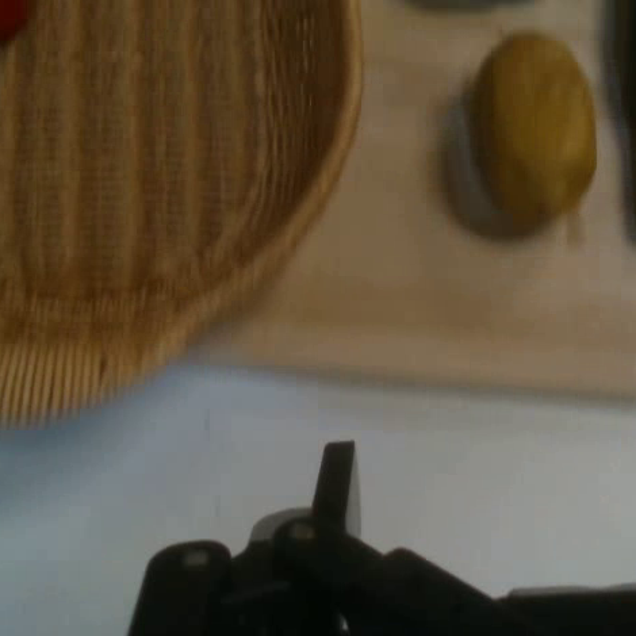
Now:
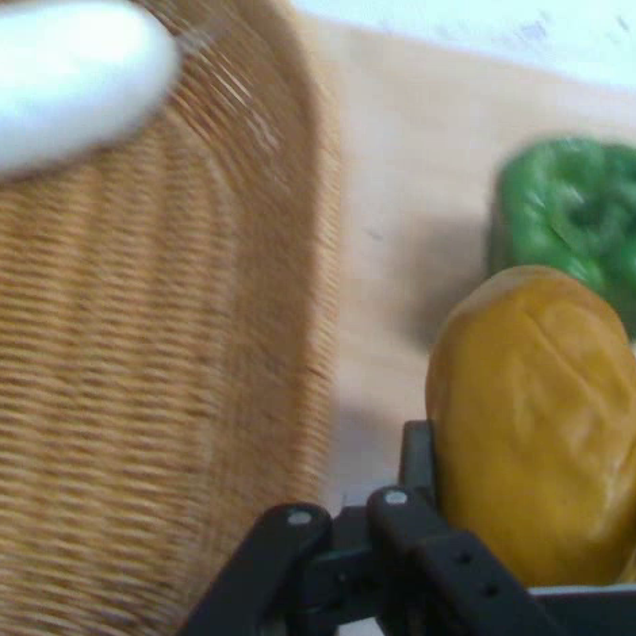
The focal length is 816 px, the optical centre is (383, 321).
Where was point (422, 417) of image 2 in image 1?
[410, 52]
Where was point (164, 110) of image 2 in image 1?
out of view
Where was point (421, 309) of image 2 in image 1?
out of view
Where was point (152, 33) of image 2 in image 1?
out of view
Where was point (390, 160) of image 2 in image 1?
out of view
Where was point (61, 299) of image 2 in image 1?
out of view
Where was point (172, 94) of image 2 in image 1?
out of view
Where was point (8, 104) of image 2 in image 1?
out of view
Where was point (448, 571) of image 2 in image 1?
on the gripper
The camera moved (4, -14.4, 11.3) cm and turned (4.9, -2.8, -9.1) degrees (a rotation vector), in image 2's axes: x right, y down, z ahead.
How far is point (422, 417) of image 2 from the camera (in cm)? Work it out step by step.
In image 1: (410, 52)
Lens distortion: small
Corrected for the turn = (410, 52) rotated by (-4.9, 2.8, 9.1) degrees = (485, 137)
Parallax in y = 137 - 417 = -280 px
Pixels from centre = 137 - 321 = -184 px
Depth = (focal length × move down - pixels from centre × move ahead) / parallax = (816 × (-14.4) - (-184) × 11.3) / (-280) = (-11750.4 - (-2079.2)) / (-280) = -9671.2 / (-280) = 34.5 cm
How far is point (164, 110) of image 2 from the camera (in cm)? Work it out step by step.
In image 1: out of view, so can't triangulate
Depth by eye ≈ 36.6 cm
